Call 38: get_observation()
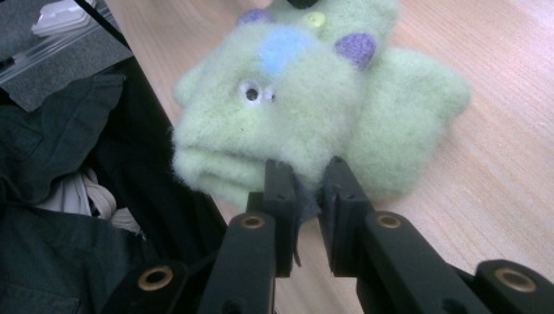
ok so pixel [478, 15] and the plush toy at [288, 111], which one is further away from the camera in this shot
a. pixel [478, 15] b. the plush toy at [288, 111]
a
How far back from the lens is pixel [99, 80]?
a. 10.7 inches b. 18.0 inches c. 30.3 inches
a
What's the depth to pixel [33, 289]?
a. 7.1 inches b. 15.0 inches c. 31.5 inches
a
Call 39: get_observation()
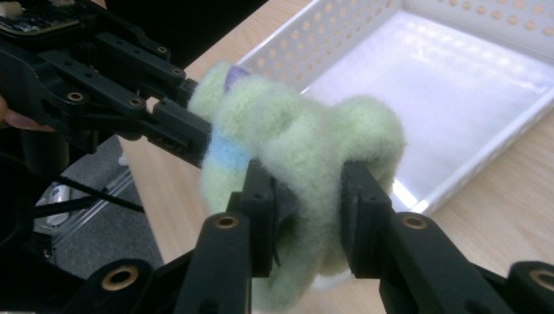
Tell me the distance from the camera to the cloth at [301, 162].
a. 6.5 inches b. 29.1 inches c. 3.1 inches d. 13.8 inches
c
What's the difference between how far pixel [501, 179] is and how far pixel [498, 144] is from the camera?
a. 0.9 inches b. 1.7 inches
b
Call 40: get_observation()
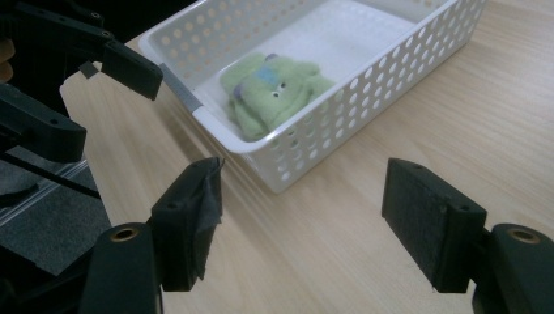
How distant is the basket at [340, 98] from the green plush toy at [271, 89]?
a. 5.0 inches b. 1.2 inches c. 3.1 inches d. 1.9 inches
c
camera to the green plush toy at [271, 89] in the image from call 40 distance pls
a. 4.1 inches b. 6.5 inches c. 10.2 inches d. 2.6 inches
c
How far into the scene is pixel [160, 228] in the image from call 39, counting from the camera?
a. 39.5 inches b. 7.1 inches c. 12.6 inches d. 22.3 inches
c
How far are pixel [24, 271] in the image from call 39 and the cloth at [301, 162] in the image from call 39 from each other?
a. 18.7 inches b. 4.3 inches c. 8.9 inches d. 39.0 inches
a
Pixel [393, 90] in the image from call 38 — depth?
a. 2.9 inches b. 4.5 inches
b
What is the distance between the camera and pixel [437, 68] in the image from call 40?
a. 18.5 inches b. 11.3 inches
b
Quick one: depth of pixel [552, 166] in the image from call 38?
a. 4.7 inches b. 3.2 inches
a
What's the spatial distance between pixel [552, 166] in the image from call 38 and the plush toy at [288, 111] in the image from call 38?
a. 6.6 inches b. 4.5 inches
b
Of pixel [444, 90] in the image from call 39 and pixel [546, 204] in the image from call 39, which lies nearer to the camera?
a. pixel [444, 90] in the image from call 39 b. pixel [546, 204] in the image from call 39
b
